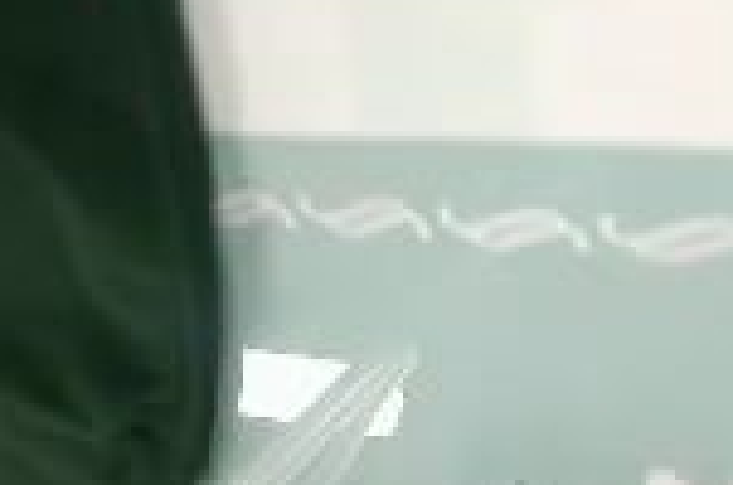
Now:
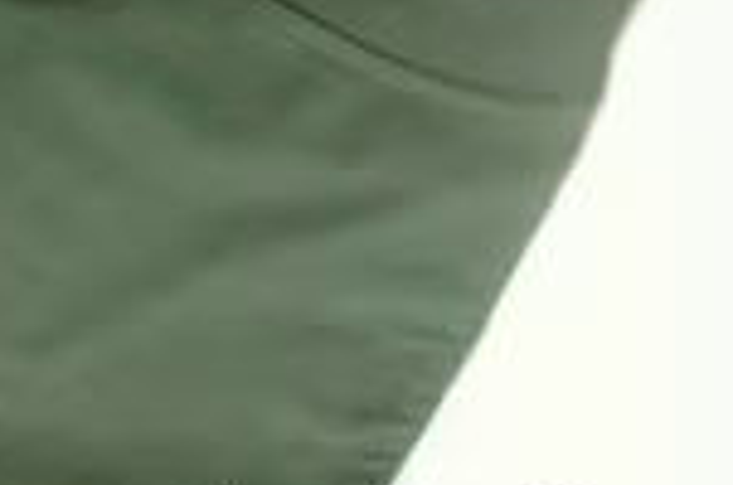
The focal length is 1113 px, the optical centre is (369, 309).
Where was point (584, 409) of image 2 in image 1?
[462, 242]
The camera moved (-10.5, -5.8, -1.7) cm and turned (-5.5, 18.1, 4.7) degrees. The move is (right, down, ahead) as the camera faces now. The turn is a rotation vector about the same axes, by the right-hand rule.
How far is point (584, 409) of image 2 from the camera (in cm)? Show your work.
In image 1: (462, 242)
Lens distortion: small
With the camera's turn undone = (462, 242) rotated by (5.5, -18.1, -4.7) degrees = (94, 137)
Parallax in x = 94 - 584 = -490 px
Pixels from centre = 94 - 369 = -275 px
Depth = (focal length * move right - pixels from centre * move ahead) / parallax = (1113 * (-10.5) - (-275) * (-1.7)) / (-490) = (-11686.5 - 467.5) / (-490) = -12154 / (-490) = 24.8 cm
